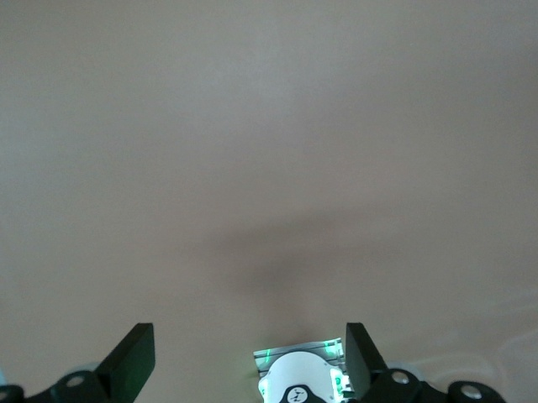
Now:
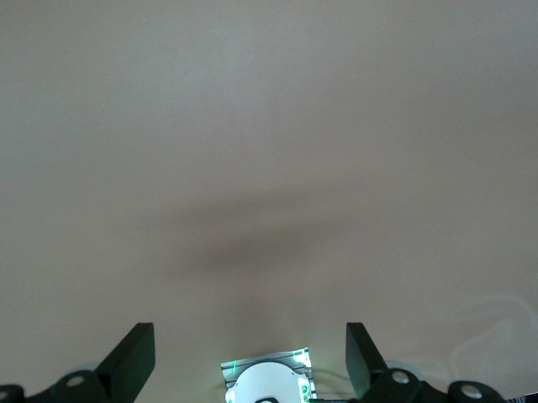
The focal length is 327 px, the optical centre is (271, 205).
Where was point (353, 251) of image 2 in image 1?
[384, 238]
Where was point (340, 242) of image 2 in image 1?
[370, 228]
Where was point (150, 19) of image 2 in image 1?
[181, 21]
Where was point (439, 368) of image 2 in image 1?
[483, 365]
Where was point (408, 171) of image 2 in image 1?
[438, 154]
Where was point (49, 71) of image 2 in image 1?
[94, 75]
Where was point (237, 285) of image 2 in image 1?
[268, 272]
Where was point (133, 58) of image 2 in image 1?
[166, 57]
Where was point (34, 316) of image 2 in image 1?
[82, 301]
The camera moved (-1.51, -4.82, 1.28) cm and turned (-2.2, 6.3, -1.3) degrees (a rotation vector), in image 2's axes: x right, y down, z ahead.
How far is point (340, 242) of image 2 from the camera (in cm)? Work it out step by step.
In image 1: (370, 228)
Lens distortion: small
Without the rotation = (370, 228) rotated by (2.2, -6.3, 1.3) degrees = (331, 217)
Parallax in y = 217 - 242 = -25 px
Pixels from centre = 217 - 205 = 12 px
Depth = (focal length × move down - pixels from centre × move ahead) / parallax = (327 × (-4.82) - 12 × 1.28) / (-25) = (-1576.14 - 15.36) / (-25) = -1591.5 / (-25) = 63.7 cm
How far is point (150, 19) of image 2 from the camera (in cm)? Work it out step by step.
In image 1: (181, 21)
Lens distortion: small
Without the rotation = (181, 21) rotated by (2.2, -6.3, 1.3) degrees = (143, -6)
Parallax in y = -6 - 19 = -25 px
Pixels from centre = -6 - 205 = -211 px
Depth = (focal length × move down - pixels from centre × move ahead) / parallax = (327 × (-4.82) - (-211) × 1.28) / (-25) = (-1576.14 - (-270.08)) / (-25) = -1306.06 / (-25) = 52.2 cm
